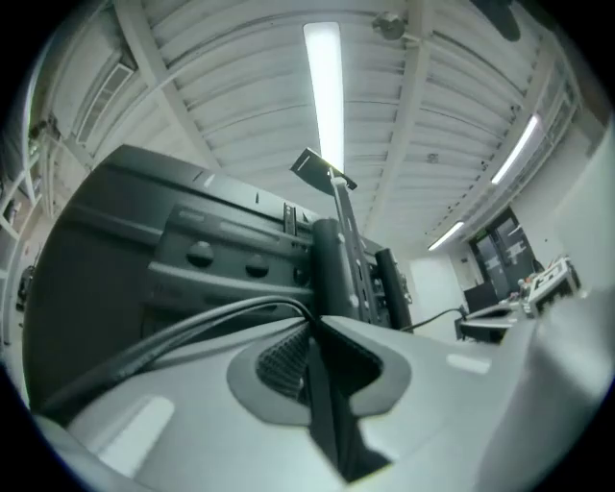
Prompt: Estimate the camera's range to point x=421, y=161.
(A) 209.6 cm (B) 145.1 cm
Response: B

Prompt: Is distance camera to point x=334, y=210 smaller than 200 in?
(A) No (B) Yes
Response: B

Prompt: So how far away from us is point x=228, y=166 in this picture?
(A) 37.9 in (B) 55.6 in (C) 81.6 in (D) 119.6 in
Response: B

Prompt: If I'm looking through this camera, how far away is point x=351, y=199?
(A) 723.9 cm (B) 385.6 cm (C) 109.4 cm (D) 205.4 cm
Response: D

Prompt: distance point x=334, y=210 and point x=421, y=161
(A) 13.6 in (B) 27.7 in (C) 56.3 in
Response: C

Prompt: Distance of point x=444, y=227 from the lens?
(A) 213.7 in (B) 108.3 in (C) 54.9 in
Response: B

